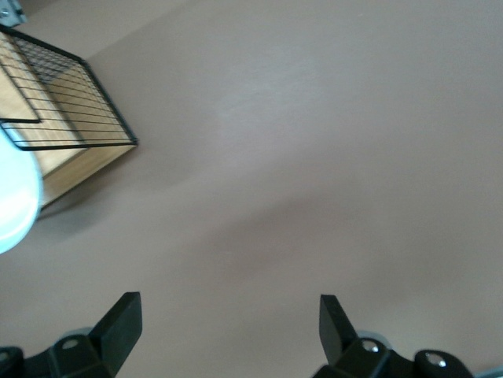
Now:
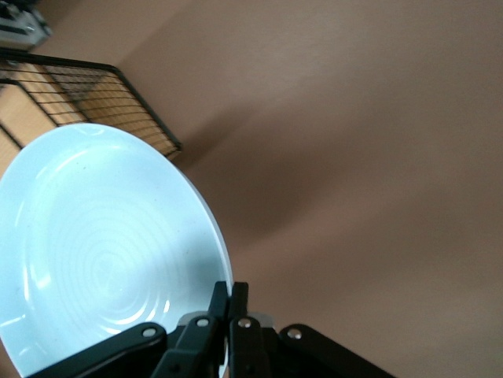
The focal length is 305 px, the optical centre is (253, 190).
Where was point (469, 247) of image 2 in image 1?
[389, 262]
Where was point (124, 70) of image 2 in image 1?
[93, 64]
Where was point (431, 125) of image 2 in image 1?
[359, 148]
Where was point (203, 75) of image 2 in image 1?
[167, 79]
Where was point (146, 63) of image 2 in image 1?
[115, 61]
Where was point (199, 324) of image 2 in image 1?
on the gripper
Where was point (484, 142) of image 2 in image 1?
[401, 167]
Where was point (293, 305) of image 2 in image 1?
[227, 311]
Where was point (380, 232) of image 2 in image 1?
[312, 241]
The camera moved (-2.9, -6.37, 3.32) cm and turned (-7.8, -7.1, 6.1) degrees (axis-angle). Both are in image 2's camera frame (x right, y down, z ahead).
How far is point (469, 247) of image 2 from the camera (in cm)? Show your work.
In image 1: (389, 262)
Lens distortion: small
Corrected for the turn = (389, 262) rotated by (7.8, 7.1, -6.1) degrees = (439, 205)
Shift in y = 205 - 247 = -42 px
Pixels from centre = 205 - 190 = 15 px
Depth = (focal length * move down - pixels from centre * move ahead) / shift = (305 * (-6.37) - 15 * 3.32) / (-42) = (-1942.85 - 49.8) / (-42) = -1992.65 / (-42) = 47.4 cm
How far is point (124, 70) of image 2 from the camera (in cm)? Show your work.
In image 1: (93, 64)
Lens distortion: small
Corrected for the turn = (93, 64) rotated by (7.8, 7.1, -6.1) degrees = (116, 38)
Shift in y = 38 - 70 = -32 px
Pixels from centre = 38 - 190 = -152 px
Depth = (focal length * move down - pixels from centre * move ahead) / shift = (305 * (-6.37) - (-152) * 3.32) / (-32) = (-1942.85 - (-504.64)) / (-32) = -1438.21 / (-32) = 44.9 cm
